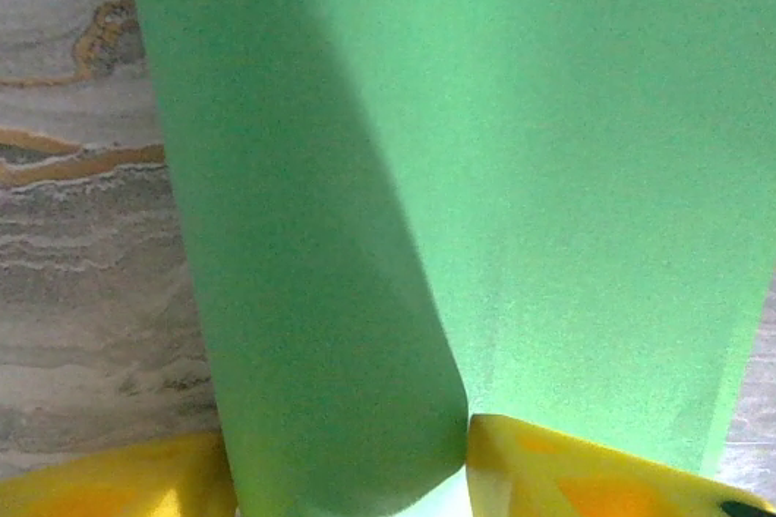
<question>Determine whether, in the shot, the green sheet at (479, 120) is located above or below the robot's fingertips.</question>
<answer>above</answer>
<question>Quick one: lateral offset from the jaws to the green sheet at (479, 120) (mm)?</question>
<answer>17mm right</answer>
